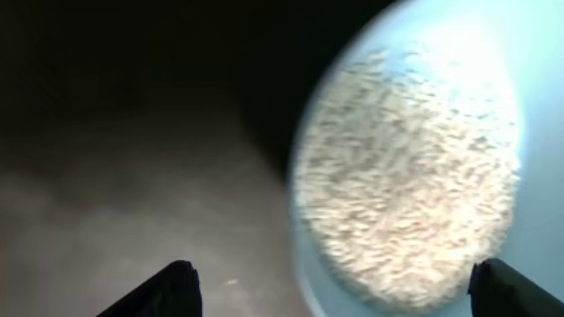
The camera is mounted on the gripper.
### Depth of the spot at pixel 348,262 from the viewer?
~15.3 centimetres

### i need the depth for the spot at pixel 95,46
~13.7 centimetres

### I want to know how far the spot at pixel 59,189 is from the camera.
~14.4 centimetres

### How much distance lies between the spot at pixel 59,189 and the spot at pixel 428,63, point to point?
~12.2 centimetres

### Quick one: depth of the spot at pixel 493,171?
~16.0 centimetres

